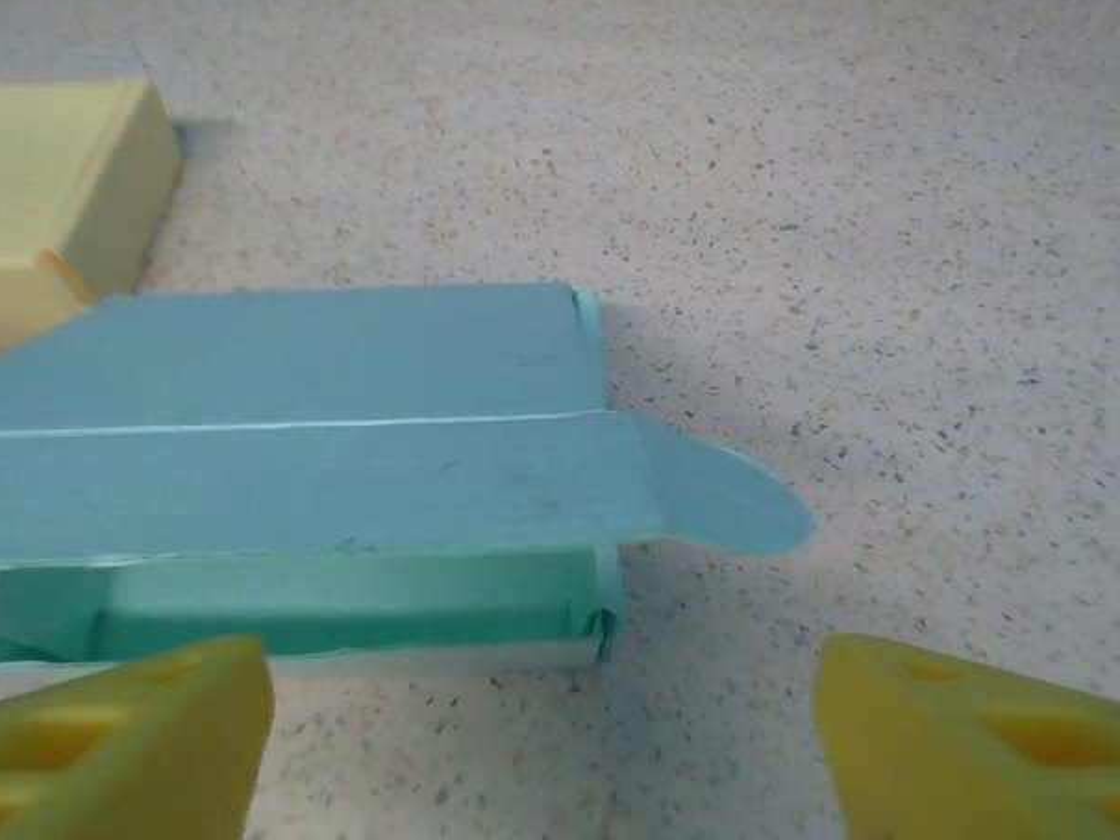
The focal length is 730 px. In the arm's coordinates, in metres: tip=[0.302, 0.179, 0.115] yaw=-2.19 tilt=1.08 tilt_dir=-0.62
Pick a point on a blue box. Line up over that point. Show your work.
Blue box: at (306, 452)
Where the gripper would land: (543, 793)
Gap right in the image ≈ -0.038 m
Gap up in the image ≈ 0.036 m
Image right, in the arm's axes = (cos(yaw), sin(yaw)) = (cos(-2.19), sin(-2.19)) = (-0.580, -0.814)
Image up, in the arm's axes = (-sin(yaw), cos(yaw)) = (0.814, -0.580)
Move = gap right * image right + gap up * image up = -0.038 * (-0.580, -0.814) + 0.036 * (0.814, -0.580) = (0.051, 0.010) m
Goal = tip + move = (0.302, 0.179) + (0.051, 0.010) = (0.353, 0.189) m
Distance to move = sqrt(0.051^2 + 0.010^2) = 0.052 m
Lined up to begin with (within 0.02 m)? 0.052 >= 0.02, so no
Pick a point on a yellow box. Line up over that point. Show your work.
Yellow box: at (28, 211)
Where the gripper would land: (543, 793)
Gap right in the image ≈ -0.171 m
Gap up in the image ≈ 0.168 m
Image right, in the arm's axes = (cos(yaw), sin(yaw)) = (cos(-2.19), sin(-2.19)) = (-0.580, -0.814)
Image up, in the arm's axes = (-sin(yaw), cos(yaw)) = (0.814, -0.580)
Move = gap right * image right + gap up * image up = -0.171 * (-0.580, -0.814) + 0.168 * (0.814, -0.580) = (0.236, 0.042) m
Goal = tip + move = (0.302, 0.179) + (0.236, 0.042) = (0.538, 0.221) m
Distance to move = sqrt(0.236^2 + 0.042^2) = 0.240 m
Lined up to begin with (within 0.02 m)? 0.240 >= 0.02, so no
